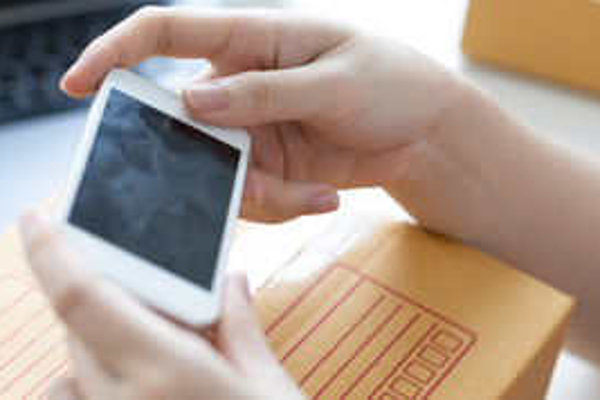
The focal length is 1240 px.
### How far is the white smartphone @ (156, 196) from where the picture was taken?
About 51.2 cm

